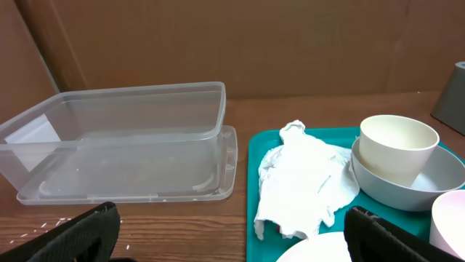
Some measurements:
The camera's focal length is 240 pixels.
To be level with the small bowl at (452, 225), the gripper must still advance 9.8 cm.
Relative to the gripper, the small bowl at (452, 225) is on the right.
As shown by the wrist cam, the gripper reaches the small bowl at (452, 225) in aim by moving down.
